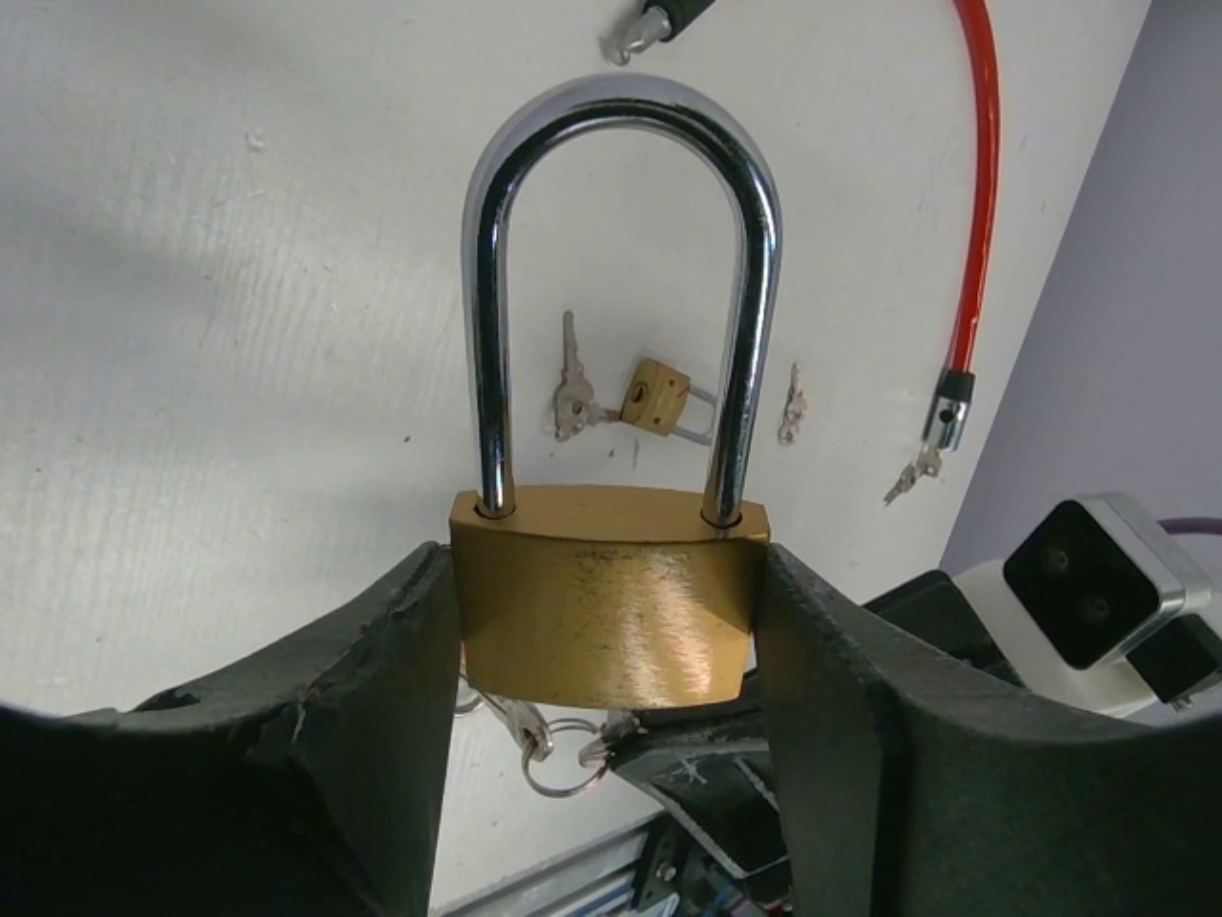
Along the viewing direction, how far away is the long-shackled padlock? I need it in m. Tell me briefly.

It's 0.134m away.

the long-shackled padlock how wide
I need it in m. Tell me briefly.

Close to 0.044m.

